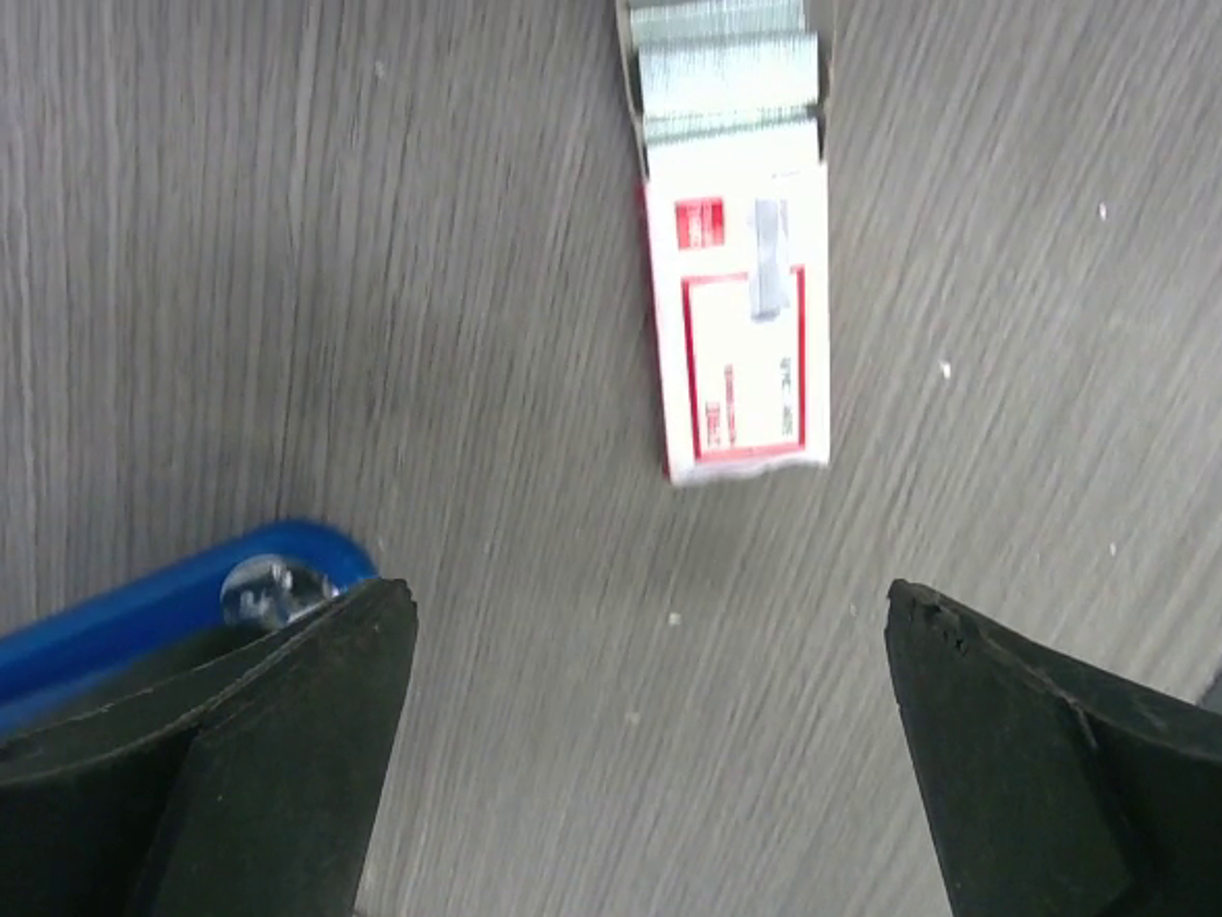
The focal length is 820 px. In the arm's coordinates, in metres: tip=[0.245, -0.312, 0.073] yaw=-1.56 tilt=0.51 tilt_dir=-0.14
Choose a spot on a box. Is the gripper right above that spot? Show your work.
Box: pixel (727, 75)
Where the gripper would land: (630, 487)
Gap right in the picture ~ 0.019 m
Gap up in the picture ~ 0.091 m
Picture right, in the arm's axes = (cos(yaw), sin(yaw)) = (cos(-1.56), sin(-1.56)) = (0.011, -1.000)
Picture up, in the arm's axes = (-sin(yaw), cos(yaw)) = (1.000, 0.011)
Move = gap right * picture right + gap up * picture up = 0.019 * (0.011, -1.000) + 0.091 * (1.000, 0.011) = (0.091, -0.018) m
Target = tip + move = (0.245, -0.312) + (0.091, -0.018) = (0.336, -0.330) m
Distance to move = sqrt(0.091**2 + (-0.018)**2) = 0.093 m
Lined up (within 0.02 m)? 0.093 >= 0.02, so no
